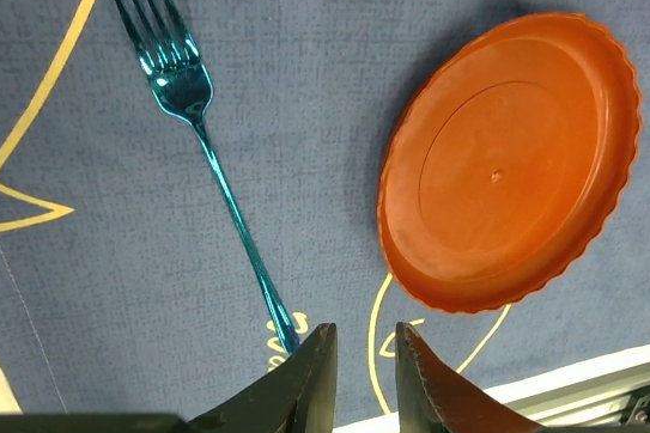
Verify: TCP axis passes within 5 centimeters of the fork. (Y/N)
N
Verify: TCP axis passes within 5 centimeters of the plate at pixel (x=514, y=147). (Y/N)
N
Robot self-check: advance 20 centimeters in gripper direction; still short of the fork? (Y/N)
N
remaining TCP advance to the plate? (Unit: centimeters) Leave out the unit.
14.9
